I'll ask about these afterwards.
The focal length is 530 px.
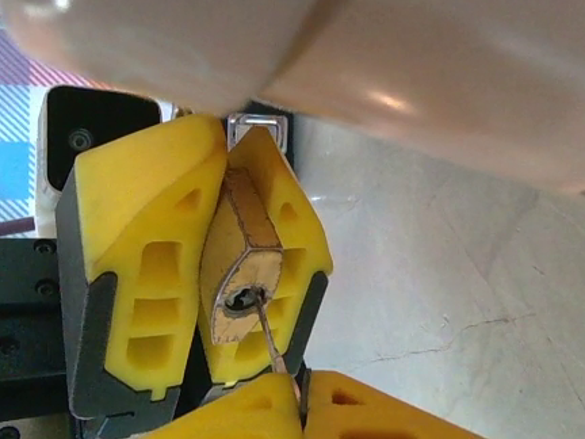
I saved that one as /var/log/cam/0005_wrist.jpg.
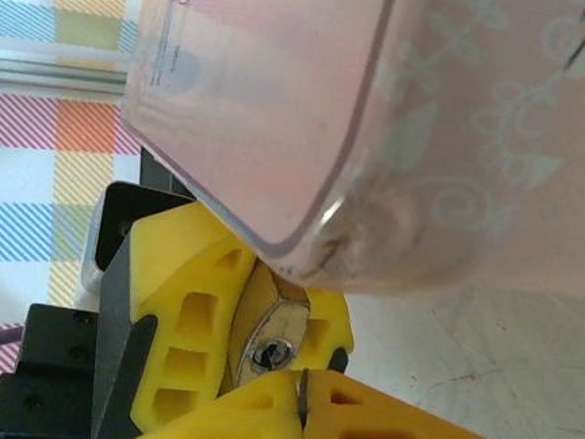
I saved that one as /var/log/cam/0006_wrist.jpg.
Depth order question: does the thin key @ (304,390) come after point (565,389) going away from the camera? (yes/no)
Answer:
no
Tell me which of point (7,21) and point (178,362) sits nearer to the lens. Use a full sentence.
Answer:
Out of point (7,21) and point (178,362), closest to the camera is point (178,362).
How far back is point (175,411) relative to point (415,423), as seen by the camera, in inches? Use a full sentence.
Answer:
From the viewpoint, point (175,411) is farther than point (415,423) by approximately 2 in.
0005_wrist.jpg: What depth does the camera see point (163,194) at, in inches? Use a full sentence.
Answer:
Along the camera's viewing axis, point (163,194) is 4 in out.
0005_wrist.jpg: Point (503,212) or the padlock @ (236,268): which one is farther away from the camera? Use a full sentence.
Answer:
Between point (503,212) and the padlock @ (236,268), the greater distance from the camera belongs to point (503,212).
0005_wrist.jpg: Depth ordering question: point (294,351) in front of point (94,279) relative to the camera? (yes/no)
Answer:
no
